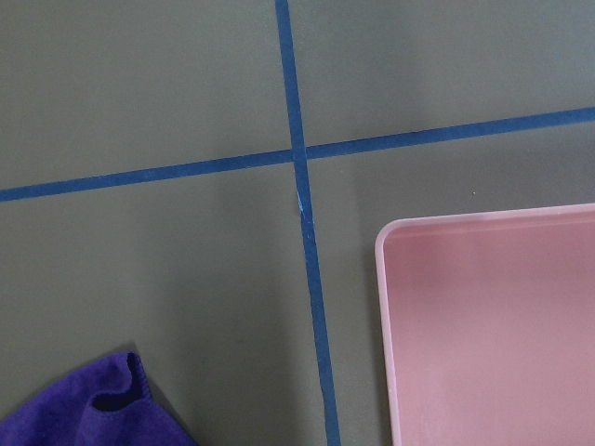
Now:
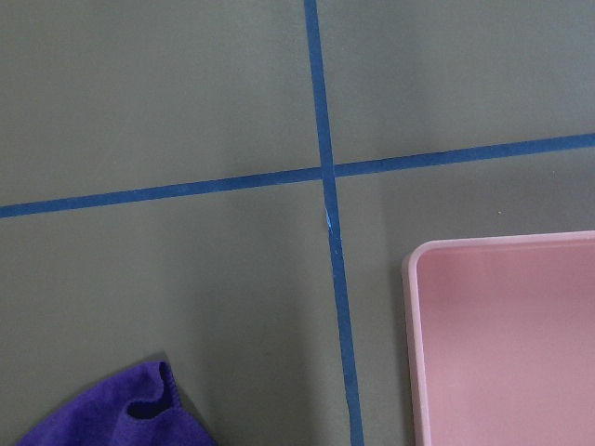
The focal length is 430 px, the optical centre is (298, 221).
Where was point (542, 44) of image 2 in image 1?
[516, 20]
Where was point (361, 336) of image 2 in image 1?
[335, 322]
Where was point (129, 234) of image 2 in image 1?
[95, 222]
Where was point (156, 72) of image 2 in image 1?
[120, 53]
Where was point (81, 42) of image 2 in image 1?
[40, 21]
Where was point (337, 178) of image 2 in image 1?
[308, 161]
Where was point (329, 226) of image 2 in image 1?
[301, 209]
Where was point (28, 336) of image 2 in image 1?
out of view
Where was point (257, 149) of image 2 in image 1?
[226, 131]
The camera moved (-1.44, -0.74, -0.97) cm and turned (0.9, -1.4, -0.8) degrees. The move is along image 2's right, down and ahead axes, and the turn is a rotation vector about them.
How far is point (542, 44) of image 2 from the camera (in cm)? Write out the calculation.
Match in image 1: (516, 20)
Lens distortion: small
Without the rotation = (516, 20) rotated by (-0.9, 1.4, 0.8) degrees = (531, 29)
Shift in y = 29 - 44 = -15 px
Pixels from centre = 29 - 221 = -192 px
Depth = (focal length · move down - pixels from centre · move ahead) / shift = (430 · (-0.74) - (-192) · (-0.97)) / (-15) = (-318.2 - 186.24) / (-15) = -504.44 / (-15) = 33.6 cm
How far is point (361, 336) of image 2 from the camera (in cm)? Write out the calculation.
Match in image 1: (335, 322)
Lens distortion: small
Without the rotation = (335, 322) rotated by (-0.9, 1.4, 0.8) degrees = (344, 330)
Shift in x = 344 - 361 = -17 px
Pixels from centre = 344 - 298 = 46 px
Depth = (focal length · move right - pixels from centre · move ahead) / shift = (430 · (-1.44) - 46 · (-0.97)) / (-17) = (-619.2 - (-44.62)) / (-17) = -574.58 / (-17) = 33.8 cm
